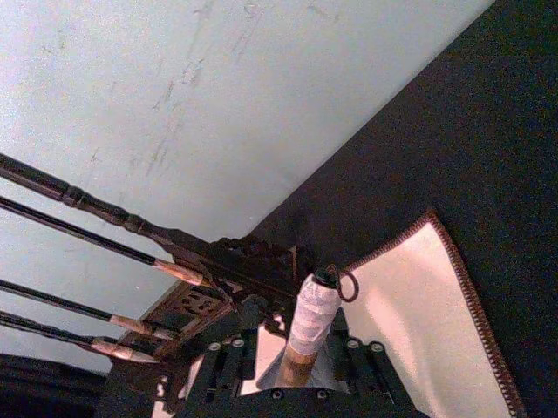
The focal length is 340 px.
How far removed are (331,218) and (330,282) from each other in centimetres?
22.3

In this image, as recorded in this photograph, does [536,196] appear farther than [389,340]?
No

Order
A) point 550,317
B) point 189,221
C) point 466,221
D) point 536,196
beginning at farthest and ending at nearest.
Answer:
point 189,221 → point 466,221 → point 536,196 → point 550,317

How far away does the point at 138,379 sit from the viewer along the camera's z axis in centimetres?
41.2

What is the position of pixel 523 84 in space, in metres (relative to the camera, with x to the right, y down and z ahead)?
(0.157, -0.080, 0.217)

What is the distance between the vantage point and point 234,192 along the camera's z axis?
439 millimetres

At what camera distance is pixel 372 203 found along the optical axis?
0.293 metres

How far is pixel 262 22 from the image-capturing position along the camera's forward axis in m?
0.291

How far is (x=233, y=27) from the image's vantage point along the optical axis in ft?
0.965

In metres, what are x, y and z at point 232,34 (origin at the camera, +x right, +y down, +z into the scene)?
(-0.039, -0.153, 0.298)

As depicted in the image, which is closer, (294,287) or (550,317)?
(550,317)

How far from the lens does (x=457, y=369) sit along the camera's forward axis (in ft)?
0.579

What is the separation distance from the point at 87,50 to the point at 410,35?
289mm

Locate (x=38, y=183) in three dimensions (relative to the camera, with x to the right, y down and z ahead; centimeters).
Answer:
(-14.6, -1.6, 20.8)

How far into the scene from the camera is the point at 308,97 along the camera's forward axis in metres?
0.341

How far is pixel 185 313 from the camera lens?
1.092 ft

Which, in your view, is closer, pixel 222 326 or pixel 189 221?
pixel 222 326

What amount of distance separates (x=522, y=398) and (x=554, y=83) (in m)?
0.174

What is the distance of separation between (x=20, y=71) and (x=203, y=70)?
0.177 meters

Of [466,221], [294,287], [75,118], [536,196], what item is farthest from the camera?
[75,118]

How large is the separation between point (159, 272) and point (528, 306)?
1.737 ft

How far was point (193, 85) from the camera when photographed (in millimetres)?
335

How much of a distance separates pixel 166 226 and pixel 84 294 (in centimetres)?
29.3
